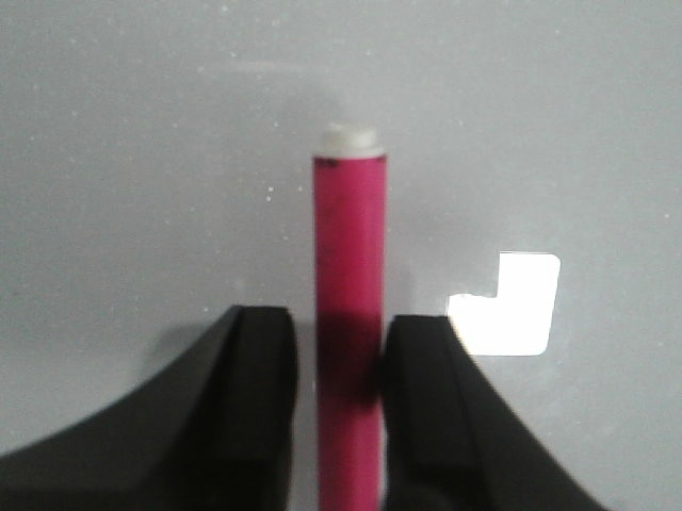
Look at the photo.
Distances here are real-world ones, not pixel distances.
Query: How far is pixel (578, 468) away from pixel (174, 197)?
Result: Best guess: 12.7 cm.
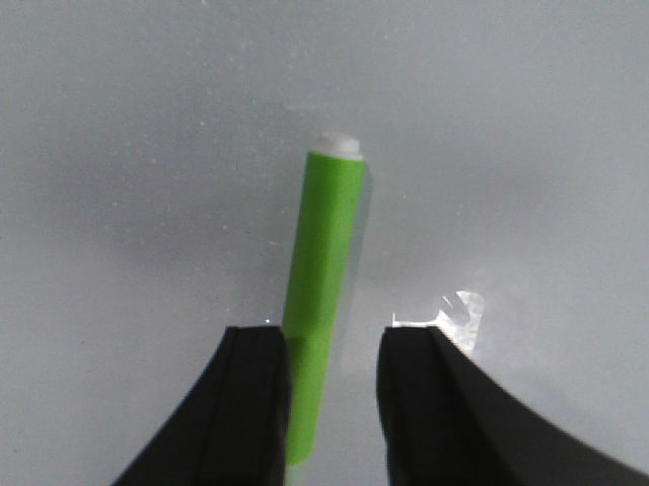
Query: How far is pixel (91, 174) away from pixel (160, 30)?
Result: Best guess: 4.6 cm.
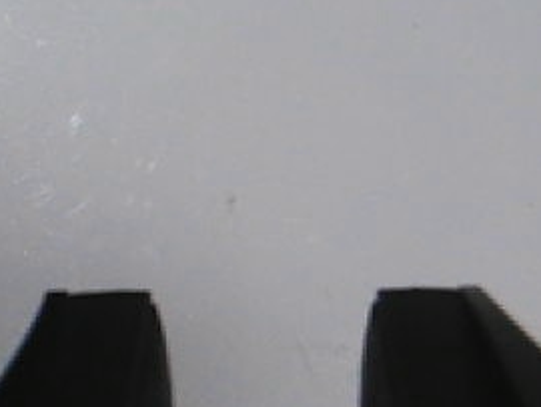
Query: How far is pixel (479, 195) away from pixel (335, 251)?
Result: Best guess: 5.9 cm.
